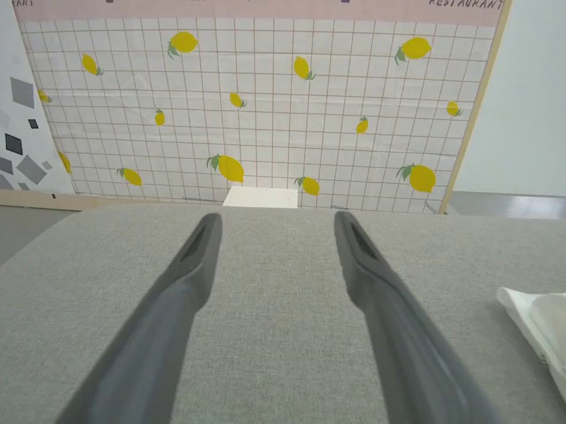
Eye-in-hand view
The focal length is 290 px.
What distance is the point at x=522, y=126 from the camera at (centimetres)? A rough figure will do. Write numbers in words.
Answer: One hundred centimetres.
Does the gap between the lens and the lemon-patterned panel @ x=268, y=106 exceed 200 centimetres? Yes or no?
Answer: No.
How far away from the viewer does the point at x=32, y=196 sit (centimetres)? A rough figure will do. Write numbers in words.
Answer: One hundred two centimetres.
Depth reading at the point at x=110, y=50 (centimetres)? A rough figure will do. Write numbers in words.
Answer: Seventy-five centimetres.
Quick one: depth of the point at x=168, y=146 (centimetres)? A rough figure will do. Write numbers in words.
Answer: Eighty-nine centimetres.
Quick one: depth of the point at x=151, y=268 (centimetres)? A rough figure will do. Write numbers in words.
Answer: Thirty centimetres.
59 centimetres: is the point at x=344, y=145 farther than that from the camera? Yes or no?
Answer: Yes.
